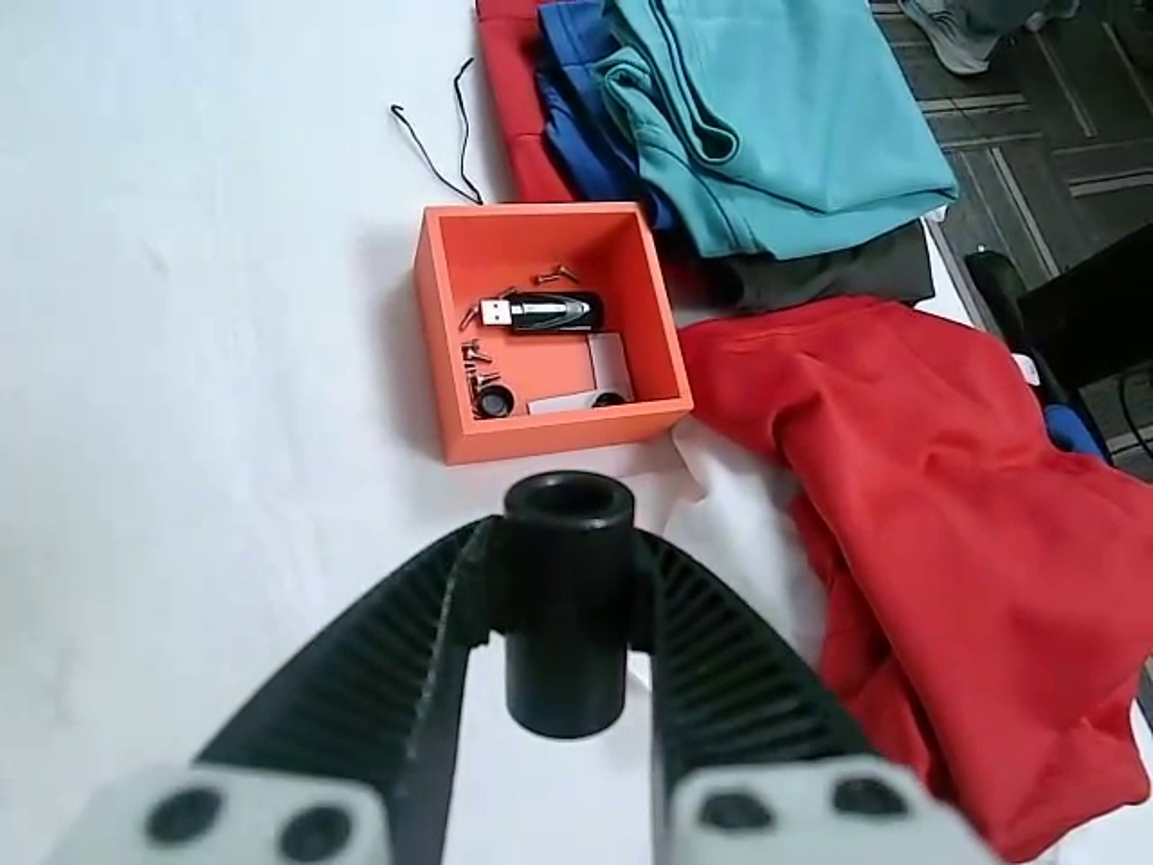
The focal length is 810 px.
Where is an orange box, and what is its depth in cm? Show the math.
Location: (487, 251)
Opposite edges: (535, 206), (568, 449)
Apparent size = sqrt((568 - 535)^2 + (449 - 206)^2) = 245 px
Physical size ≈ 10.7 cm
Distance from the camera = focal length * physical size / apparent size = 810 * 10.7 / 245 = 35.4 cm
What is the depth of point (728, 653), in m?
0.105
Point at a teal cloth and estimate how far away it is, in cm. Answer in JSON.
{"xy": [770, 116], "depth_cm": 38.9}
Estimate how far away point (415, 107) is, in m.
0.407
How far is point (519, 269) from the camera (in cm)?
38.9
